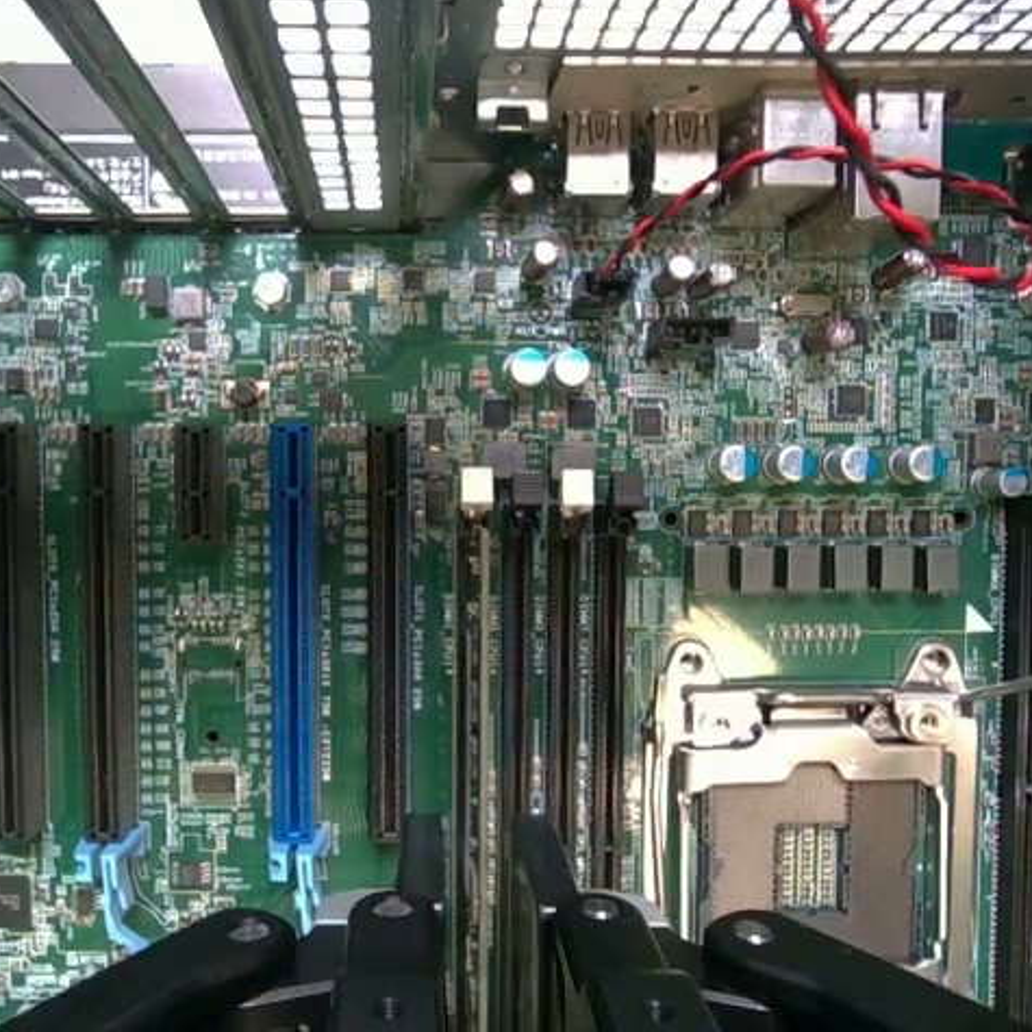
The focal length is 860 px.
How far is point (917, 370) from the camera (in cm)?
19.2
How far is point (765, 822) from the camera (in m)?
0.192
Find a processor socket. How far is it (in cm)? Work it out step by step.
Position in the image: (811, 802)
Edge pixels: (647, 812), (975, 818)
Size in pixels = sqrt((975 - 647)^2 + (818 - 812)^2) = 328 px
Physical size: about 7.6 cm
Depth = focal length * physical size / size in pixels = 860 * 7.6 / 328 = 19.9 cm
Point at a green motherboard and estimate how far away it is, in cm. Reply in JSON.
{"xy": [164, 348], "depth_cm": 18.9}
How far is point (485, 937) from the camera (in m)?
0.194
